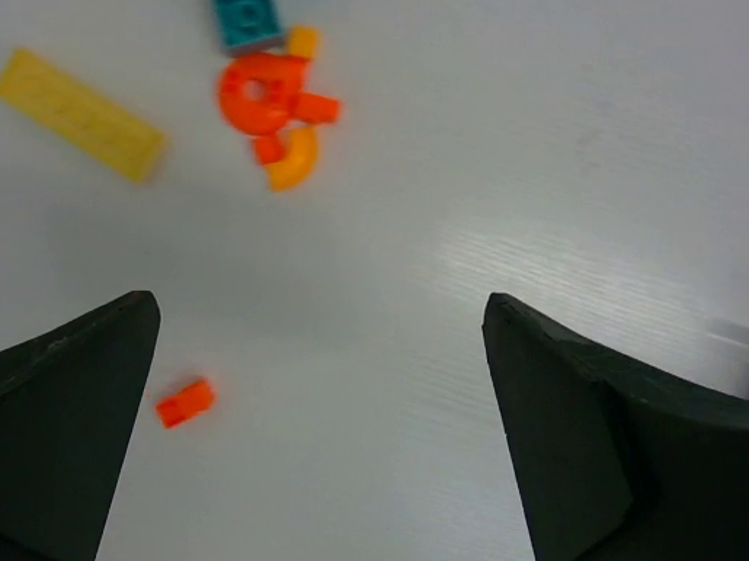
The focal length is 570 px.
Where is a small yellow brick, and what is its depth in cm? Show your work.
Pixel: (31, 86)
Edge pixels: (5, 69), (156, 162)
Apparent size = √((156 − 5)² + (162 − 69)²) = 177 px
Real size ≈ 9.9 cm
Depth = focal length × real size ÷ apparent size = 570 × 9.9 ÷ 177 = 31.9 cm
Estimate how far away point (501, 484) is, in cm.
32.4
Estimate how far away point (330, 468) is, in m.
0.325
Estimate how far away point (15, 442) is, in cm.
8.6
